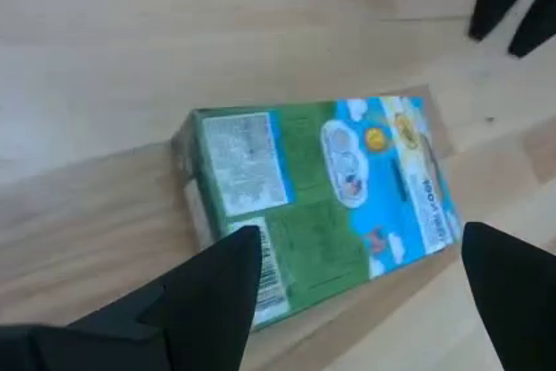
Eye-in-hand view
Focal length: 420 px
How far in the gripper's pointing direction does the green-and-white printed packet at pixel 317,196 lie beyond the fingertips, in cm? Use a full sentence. Looking down the gripper's axis, the fingertips are behind the green-and-white printed packet at pixel 317,196 by 4.1 centimeters.
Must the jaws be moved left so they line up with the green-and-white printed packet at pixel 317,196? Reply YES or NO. YES
